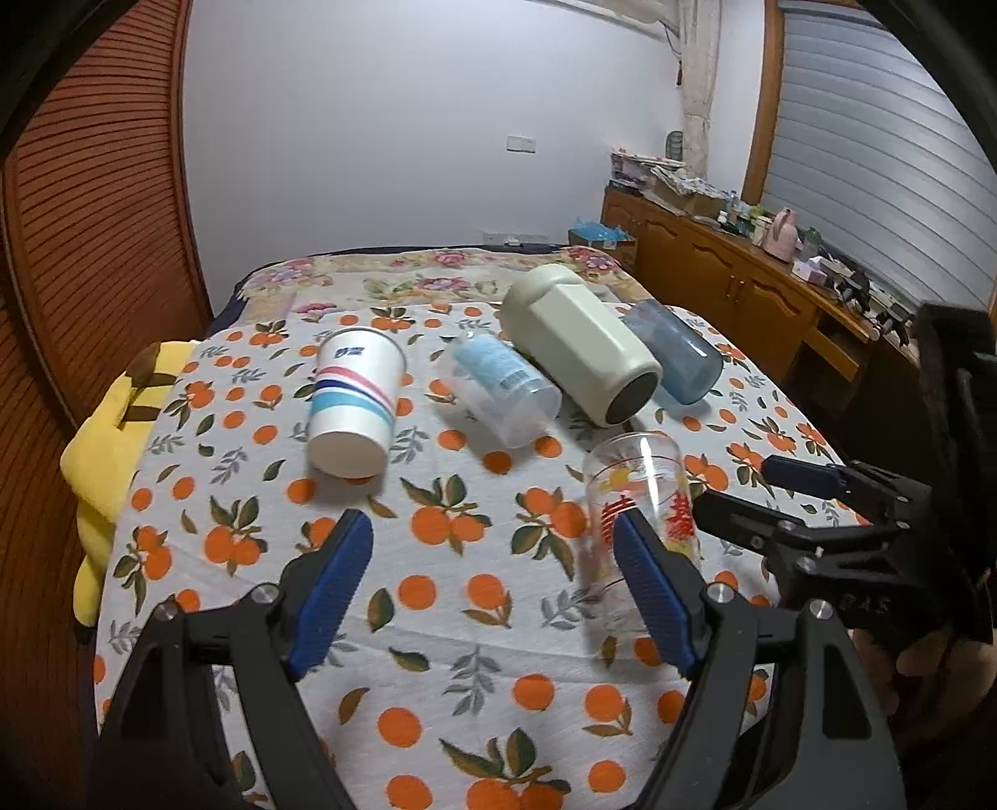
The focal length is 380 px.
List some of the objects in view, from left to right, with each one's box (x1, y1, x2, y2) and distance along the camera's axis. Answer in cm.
floral blanket: [239, 246, 650, 323], 101.4 cm
white paper cup: [307, 326, 406, 479], 23.0 cm
clear plastic cup: [437, 330, 562, 449], 24.2 cm
blue plastic bag: [570, 218, 632, 243], 189.5 cm
clear plastic cup: [583, 432, 701, 632], 18.8 cm
wooden cabinet: [601, 195, 642, 242], 197.8 cm
blue plastic cup: [622, 299, 724, 405], 30.6 cm
wooden cabinet: [634, 222, 688, 300], 171.6 cm
cardboard box: [651, 178, 723, 219], 146.4 cm
wooden cabinet: [667, 231, 743, 339], 148.4 cm
wooden cabinet: [717, 264, 816, 380], 118.5 cm
pink kettle: [762, 208, 798, 262], 117.2 cm

